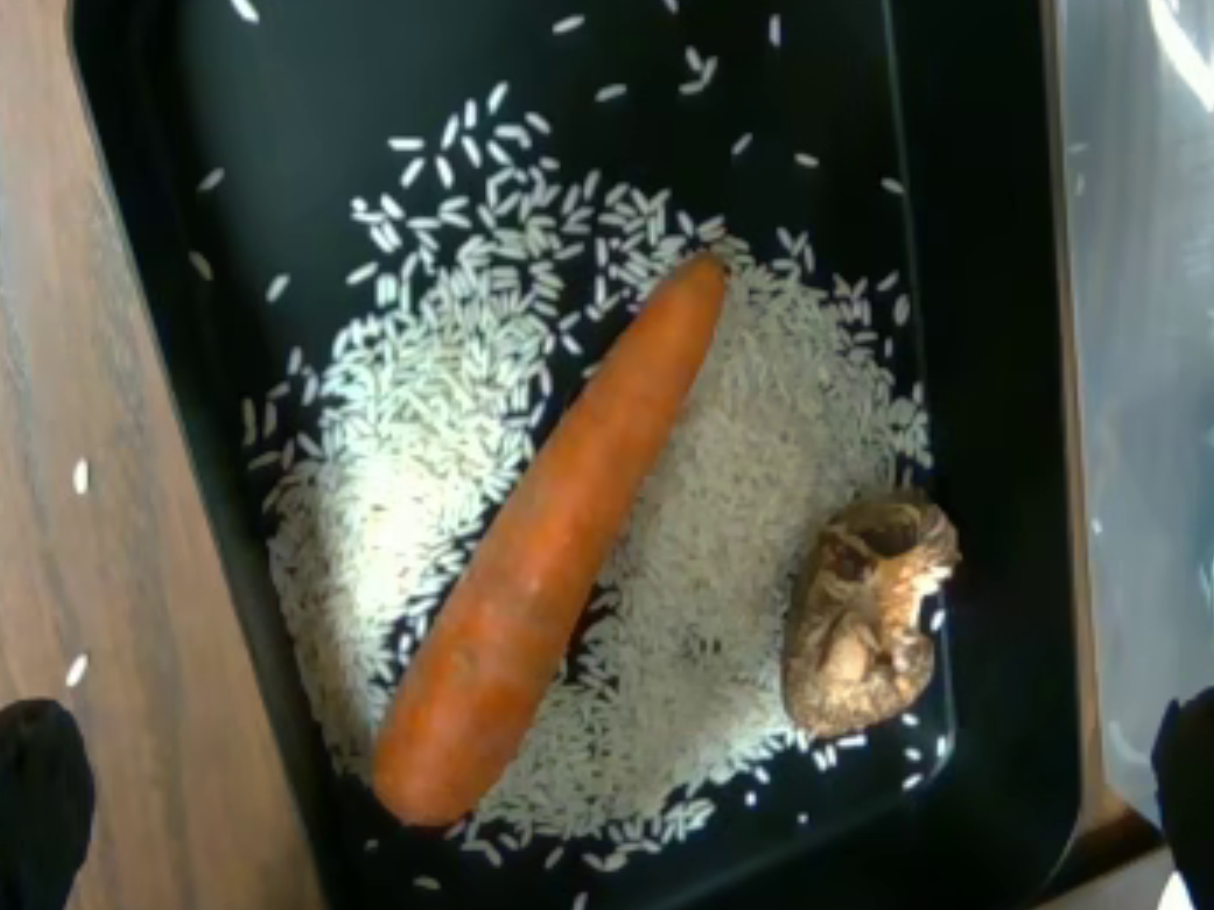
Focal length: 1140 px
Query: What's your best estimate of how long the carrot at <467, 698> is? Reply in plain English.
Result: I'd put the carrot at <467, 698> at 130 mm.
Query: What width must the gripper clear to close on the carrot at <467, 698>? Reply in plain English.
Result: Looks like 24 mm.
